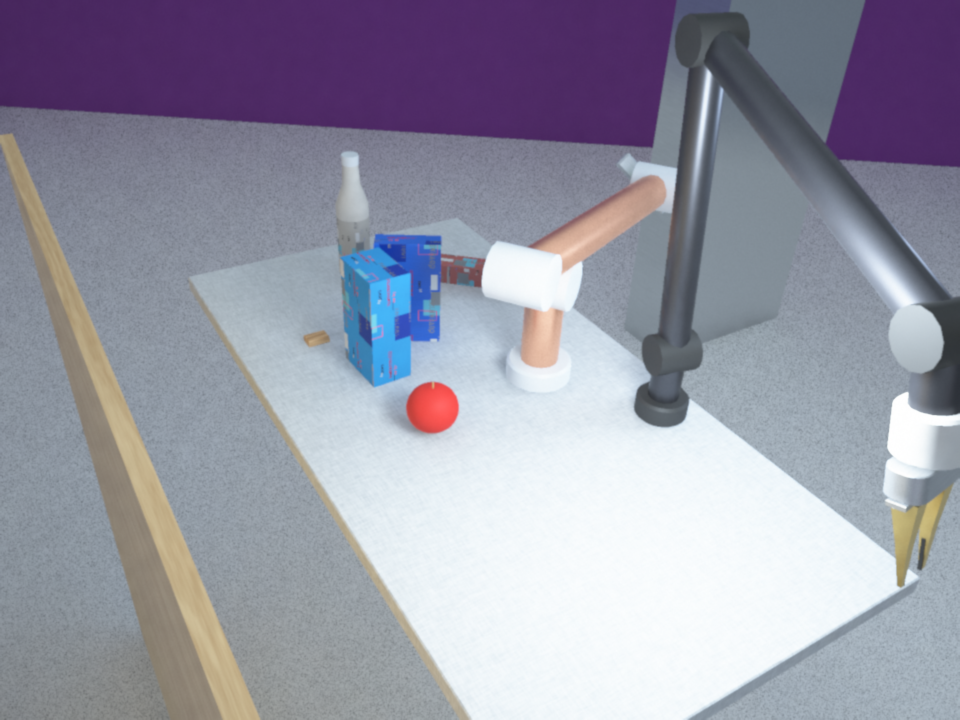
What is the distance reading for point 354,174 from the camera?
4.950 ft

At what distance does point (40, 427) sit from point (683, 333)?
84.69 inches

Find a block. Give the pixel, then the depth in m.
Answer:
(316, 338), 1.409 m

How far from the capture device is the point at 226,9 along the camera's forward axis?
4517mm

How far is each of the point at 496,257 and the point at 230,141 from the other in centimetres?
388.1

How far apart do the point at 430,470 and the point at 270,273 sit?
24.79 inches

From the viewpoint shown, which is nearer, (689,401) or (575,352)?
(689,401)

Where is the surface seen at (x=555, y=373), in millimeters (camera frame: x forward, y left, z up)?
(1316, -117, -21)

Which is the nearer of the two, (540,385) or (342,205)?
(540,385)

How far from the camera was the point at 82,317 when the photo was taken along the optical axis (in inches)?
35.37

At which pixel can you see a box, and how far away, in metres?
[376, 316], 1.254 metres

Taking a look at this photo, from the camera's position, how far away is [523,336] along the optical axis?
4.317ft

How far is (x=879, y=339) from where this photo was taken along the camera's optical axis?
3199 millimetres

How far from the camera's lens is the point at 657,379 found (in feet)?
4.091

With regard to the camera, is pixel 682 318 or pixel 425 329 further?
pixel 425 329

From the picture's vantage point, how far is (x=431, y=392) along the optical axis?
1204 mm

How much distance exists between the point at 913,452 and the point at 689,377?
219.9 centimetres

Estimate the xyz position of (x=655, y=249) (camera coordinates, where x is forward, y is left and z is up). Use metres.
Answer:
(2.906, -0.599, 0.377)

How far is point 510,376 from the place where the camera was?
52.77 inches
